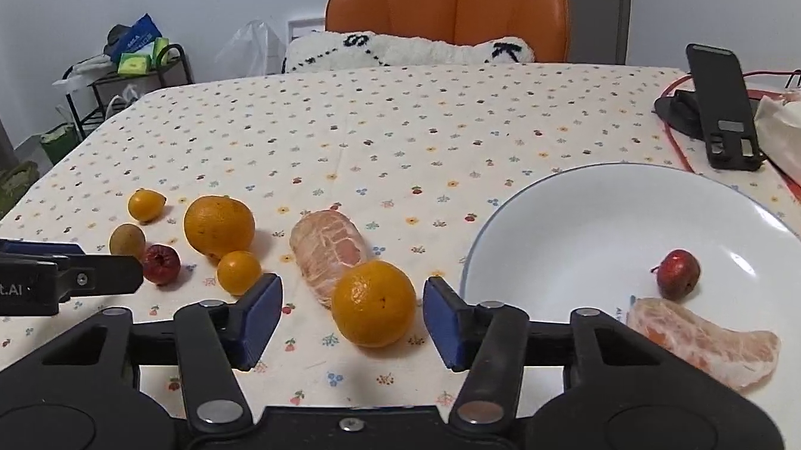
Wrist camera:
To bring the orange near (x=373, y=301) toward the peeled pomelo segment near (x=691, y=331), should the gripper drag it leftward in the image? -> no
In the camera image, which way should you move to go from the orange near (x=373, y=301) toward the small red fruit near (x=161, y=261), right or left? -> left
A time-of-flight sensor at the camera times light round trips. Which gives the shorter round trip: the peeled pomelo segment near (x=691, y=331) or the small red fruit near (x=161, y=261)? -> the peeled pomelo segment
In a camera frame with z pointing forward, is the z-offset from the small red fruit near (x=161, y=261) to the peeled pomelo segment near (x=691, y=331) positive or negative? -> negative
